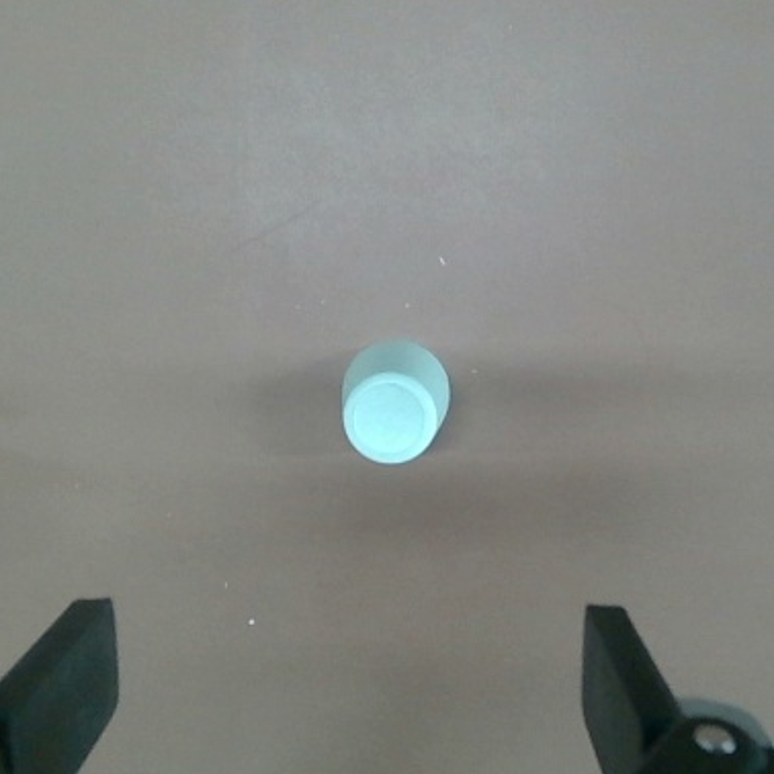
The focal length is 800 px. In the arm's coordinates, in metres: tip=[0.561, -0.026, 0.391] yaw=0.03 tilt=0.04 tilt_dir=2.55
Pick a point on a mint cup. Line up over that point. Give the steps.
Mint cup: at (394, 404)
Going straight down, the gripper lands at: (406, 387)
Gap right in the image: about -0.007 m
Gap up in the image: about -0.011 m
Image right, in the arm's axes = (cos(yaw), sin(yaw)) = (cos(0.03), sin(0.03)) = (1.000, 0.030)
Image up, in the arm's axes = (-sin(yaw), cos(yaw)) = (-0.030, 1.000)
Move = gap right * image right + gap up * image up = -0.007 * (1.000, 0.030) + (-0.011) * (-0.030, 1.000) = (-0.007, -0.011) m
Goal = tip + move = (0.561, -0.026) + (-0.007, -0.011) = (0.554, -0.037) m
Length of the move = sqrt((-0.007)^2 + (-0.011)^2) = 0.013 m
Lined up already (within 0.02 m)? 0.013 < 0.02, so yes
